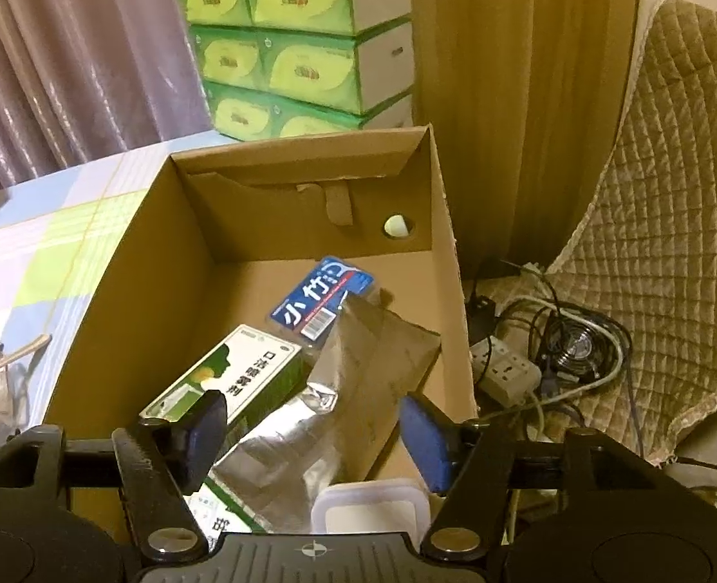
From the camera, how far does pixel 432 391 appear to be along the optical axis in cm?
34.8

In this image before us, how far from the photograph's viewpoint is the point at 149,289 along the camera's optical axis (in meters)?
0.331

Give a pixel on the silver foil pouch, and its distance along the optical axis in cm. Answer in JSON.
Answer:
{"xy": [309, 446], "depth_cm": 27.5}

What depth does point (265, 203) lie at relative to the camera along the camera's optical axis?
0.398 m

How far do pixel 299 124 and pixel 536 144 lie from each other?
443mm

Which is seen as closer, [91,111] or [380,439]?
[380,439]

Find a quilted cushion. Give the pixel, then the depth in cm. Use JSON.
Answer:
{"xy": [714, 227], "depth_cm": 48.1}

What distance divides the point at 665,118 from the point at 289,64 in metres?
0.504

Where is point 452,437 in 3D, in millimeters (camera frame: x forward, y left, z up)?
(97, -20, -31)

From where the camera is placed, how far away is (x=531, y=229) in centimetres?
88.2

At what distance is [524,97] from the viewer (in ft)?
2.219

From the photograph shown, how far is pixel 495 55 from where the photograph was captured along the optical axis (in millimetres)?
622

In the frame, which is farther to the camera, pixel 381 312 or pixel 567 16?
pixel 567 16

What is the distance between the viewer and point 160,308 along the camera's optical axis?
345 mm

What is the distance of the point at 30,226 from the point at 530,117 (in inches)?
30.23

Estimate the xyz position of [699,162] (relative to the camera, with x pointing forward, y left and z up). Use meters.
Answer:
(0.490, -0.446, 0.162)

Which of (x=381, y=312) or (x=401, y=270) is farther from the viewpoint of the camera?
(x=401, y=270)

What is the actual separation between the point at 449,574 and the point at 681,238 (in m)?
0.666

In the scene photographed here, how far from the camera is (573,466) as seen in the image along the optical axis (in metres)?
0.077
